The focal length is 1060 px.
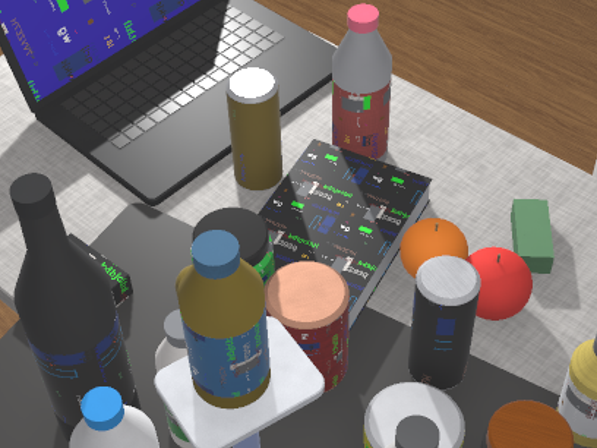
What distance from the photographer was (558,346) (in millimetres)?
1005

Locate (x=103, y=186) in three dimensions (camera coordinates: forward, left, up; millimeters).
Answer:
(1159, 216, 41)

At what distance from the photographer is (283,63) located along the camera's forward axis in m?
1.269

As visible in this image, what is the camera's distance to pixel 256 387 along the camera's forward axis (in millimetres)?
743

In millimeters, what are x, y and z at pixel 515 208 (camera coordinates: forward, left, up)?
(1088, -218, 15)

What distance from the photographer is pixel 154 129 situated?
1.199m

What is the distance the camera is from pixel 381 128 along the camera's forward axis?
3.687 feet

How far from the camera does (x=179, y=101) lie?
1227mm

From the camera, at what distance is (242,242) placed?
908 mm

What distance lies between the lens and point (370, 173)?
1114 millimetres

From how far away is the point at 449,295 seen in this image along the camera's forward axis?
877 millimetres
